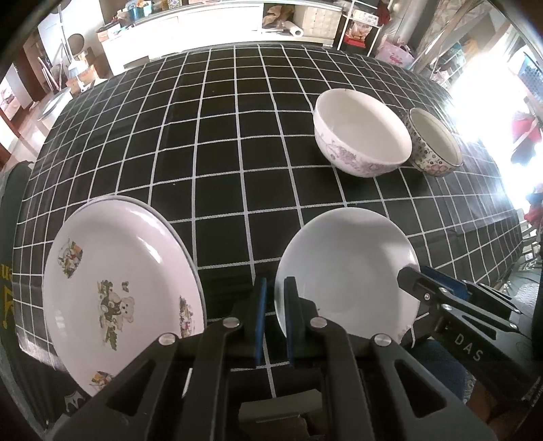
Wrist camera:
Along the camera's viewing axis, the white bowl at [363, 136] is 8.5 inches out.
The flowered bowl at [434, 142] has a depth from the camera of 8.4 inches.
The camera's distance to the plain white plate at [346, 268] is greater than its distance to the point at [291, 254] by 1.0 inches.
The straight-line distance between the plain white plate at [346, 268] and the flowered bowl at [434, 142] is 9.5 inches.
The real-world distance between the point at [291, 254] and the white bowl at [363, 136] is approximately 7.2 inches.
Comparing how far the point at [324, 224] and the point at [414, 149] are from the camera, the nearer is the point at [324, 224].
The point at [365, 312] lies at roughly 5.5 inches from the camera.
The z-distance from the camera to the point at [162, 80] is 10.2 inches.
